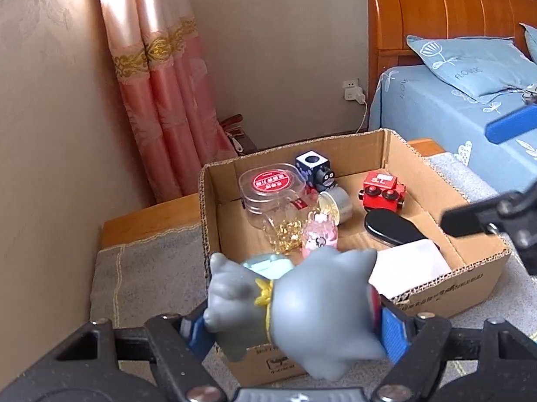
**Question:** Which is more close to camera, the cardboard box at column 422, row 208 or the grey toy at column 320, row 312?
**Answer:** grey toy

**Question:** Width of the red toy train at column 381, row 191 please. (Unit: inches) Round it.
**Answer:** 2

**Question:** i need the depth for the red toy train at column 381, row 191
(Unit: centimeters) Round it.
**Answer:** 36

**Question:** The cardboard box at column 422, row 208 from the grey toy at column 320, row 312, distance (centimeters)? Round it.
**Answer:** 30

